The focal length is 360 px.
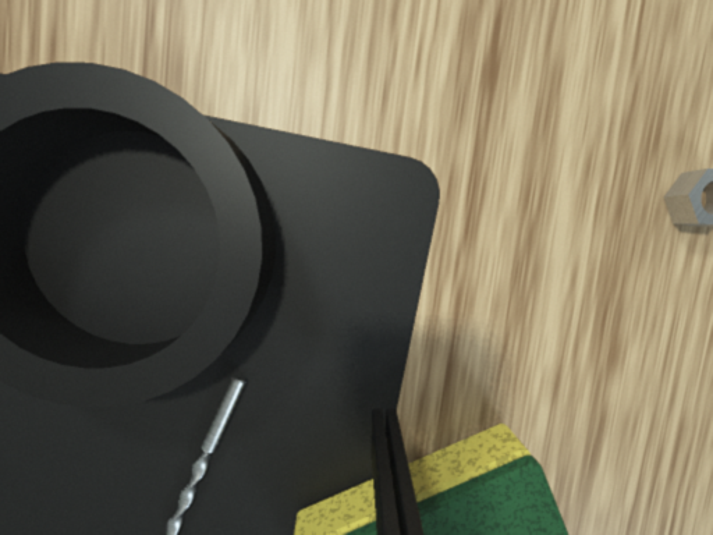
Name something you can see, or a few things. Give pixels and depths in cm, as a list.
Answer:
- nut (688, 198): 12.8 cm

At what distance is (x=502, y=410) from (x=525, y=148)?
3.97 inches

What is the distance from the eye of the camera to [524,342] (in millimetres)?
141

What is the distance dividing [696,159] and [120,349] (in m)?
0.223

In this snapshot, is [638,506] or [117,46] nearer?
[117,46]

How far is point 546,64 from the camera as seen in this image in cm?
13.1

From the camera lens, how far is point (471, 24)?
0.128 m

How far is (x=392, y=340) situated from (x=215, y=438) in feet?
0.244

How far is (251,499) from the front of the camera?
142 mm

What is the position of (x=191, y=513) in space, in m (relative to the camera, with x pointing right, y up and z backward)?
(-0.064, -0.095, -0.141)

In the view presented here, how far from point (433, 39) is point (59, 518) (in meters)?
0.226

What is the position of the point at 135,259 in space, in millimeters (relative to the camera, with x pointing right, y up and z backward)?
(-79, 3, -131)

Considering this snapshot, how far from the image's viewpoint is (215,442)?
13.4 centimetres

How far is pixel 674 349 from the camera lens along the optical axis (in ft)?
0.473

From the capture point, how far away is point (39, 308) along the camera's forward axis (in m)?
0.125

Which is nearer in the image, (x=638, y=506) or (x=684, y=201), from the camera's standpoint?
(x=684, y=201)

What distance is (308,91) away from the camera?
0.420 ft
